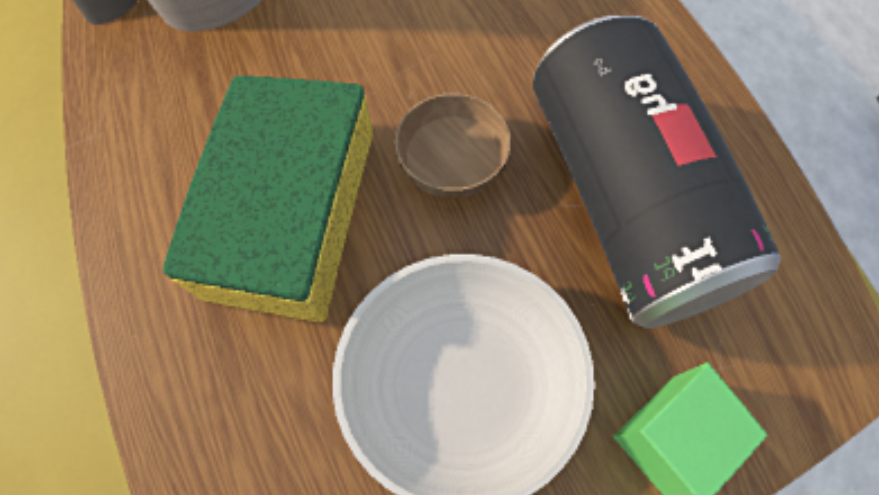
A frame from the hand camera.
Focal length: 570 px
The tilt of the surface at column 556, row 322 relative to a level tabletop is 52 degrees.
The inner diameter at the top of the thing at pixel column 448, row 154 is 4.9 cm.
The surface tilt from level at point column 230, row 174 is 0 degrees.
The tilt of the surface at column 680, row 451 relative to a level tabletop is 1 degree.
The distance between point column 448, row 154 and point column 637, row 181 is 9.7 cm.
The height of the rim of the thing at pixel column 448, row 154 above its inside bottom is 1.4 cm.
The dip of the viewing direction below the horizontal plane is 69 degrees.
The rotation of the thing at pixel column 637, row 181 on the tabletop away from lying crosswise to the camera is 73 degrees.
